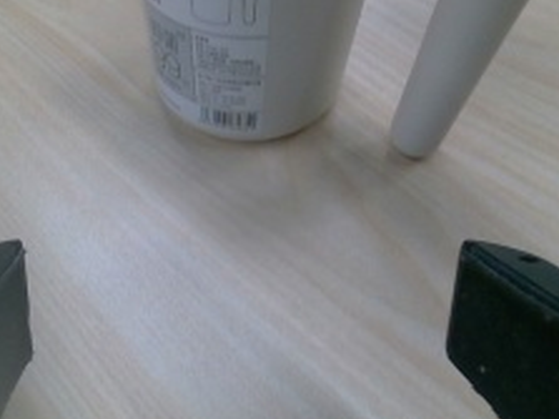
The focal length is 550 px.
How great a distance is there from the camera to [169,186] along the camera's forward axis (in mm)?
182

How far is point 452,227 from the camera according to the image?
0.602 feet

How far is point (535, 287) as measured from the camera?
84 millimetres

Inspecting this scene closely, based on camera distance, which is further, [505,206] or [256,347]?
[505,206]

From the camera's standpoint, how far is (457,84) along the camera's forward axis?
0.545ft

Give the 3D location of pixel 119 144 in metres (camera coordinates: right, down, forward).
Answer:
(-0.058, -0.024, 0.191)

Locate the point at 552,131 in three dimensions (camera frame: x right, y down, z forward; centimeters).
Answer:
(9.4, -2.7, 21.0)

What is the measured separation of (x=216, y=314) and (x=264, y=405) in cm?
2.9

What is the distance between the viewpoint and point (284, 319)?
0.160 m

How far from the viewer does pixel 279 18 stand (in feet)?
0.490

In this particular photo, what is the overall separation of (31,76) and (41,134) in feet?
0.108

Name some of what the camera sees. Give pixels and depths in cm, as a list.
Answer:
- barcode (229, 119): 18.0 cm

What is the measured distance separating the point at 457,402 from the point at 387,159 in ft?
0.271

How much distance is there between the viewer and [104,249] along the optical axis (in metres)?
0.166

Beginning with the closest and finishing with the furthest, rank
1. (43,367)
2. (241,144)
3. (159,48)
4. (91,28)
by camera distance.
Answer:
(43,367) < (159,48) < (241,144) < (91,28)

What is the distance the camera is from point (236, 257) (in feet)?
0.556

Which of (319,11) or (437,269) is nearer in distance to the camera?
(319,11)

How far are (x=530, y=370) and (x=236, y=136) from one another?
0.410 ft
